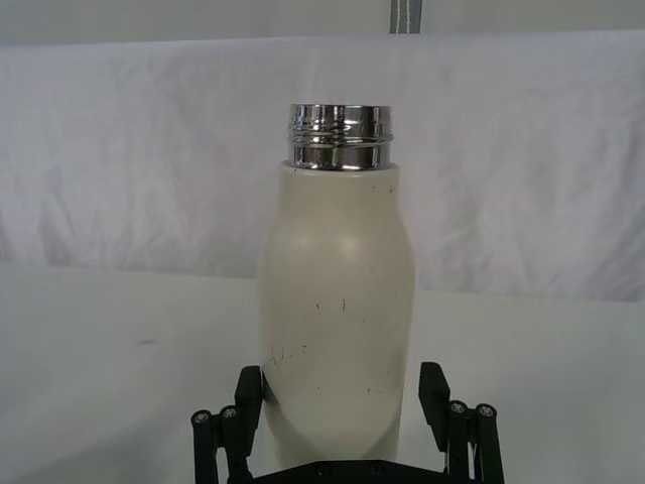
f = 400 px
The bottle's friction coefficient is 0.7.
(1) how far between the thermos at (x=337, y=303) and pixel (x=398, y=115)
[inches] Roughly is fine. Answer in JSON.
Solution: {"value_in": 16}
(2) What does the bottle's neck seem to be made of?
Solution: Shiny metal
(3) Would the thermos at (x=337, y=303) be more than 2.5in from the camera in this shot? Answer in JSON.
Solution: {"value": true}
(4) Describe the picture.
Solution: A cream-coloured bottle with a shiny threaded neck stands on a white surface in front of a white cloth, with black gripper fingers near its base.
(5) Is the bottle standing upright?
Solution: Yes, the bottle is standing upright.
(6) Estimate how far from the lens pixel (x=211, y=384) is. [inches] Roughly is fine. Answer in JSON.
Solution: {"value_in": 13}
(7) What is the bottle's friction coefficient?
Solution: It is 0.7
